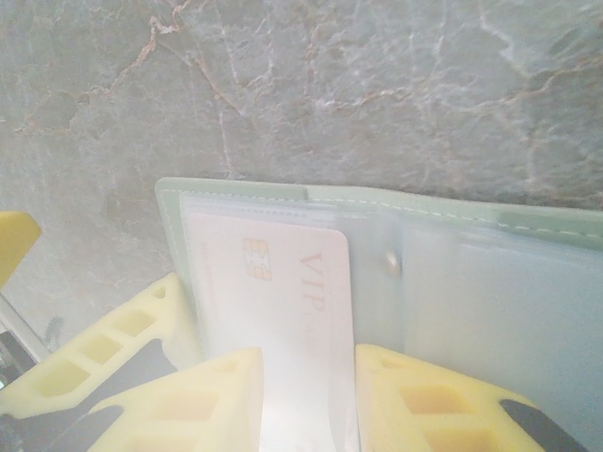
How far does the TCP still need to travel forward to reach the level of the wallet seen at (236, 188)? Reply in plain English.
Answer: The fingertips would draw level with the wallet seen at (236, 188) after a forward move of 3.3cm.
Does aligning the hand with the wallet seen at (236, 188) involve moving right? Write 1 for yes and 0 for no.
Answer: 0
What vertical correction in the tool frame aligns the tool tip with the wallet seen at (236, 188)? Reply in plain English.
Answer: To line the gripper up with the wallet seen at (236, 188) in its own frame, it must move 3.4cm up.
